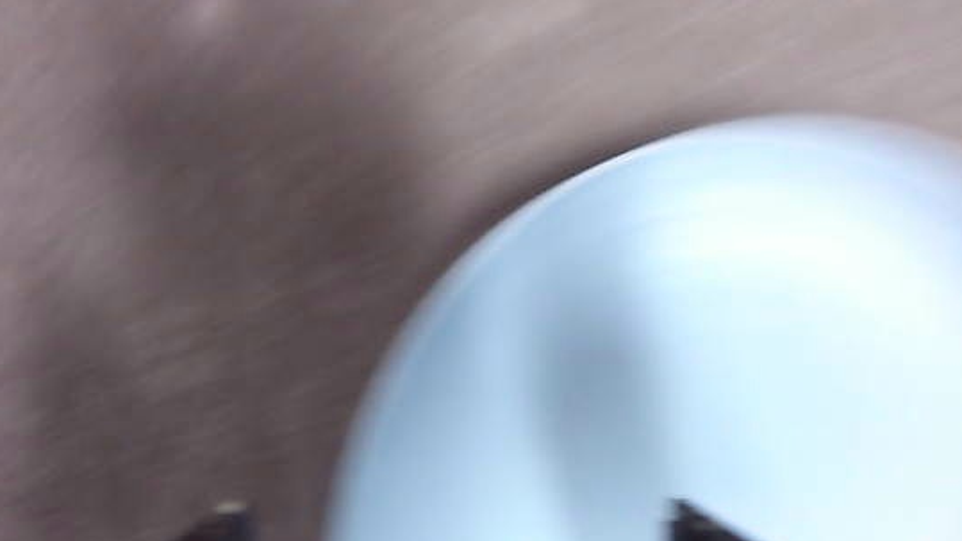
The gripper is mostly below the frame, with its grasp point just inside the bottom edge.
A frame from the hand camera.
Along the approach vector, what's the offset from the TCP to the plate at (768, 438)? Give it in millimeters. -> About 77 mm.
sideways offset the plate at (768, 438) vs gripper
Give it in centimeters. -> 8.0 cm right to line up with the plate at (768, 438).
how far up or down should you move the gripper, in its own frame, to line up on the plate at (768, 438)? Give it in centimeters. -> For the arm to point straight at the plate at (768, 438), its up/down shift in the gripper's own frame is 2.0 cm down.
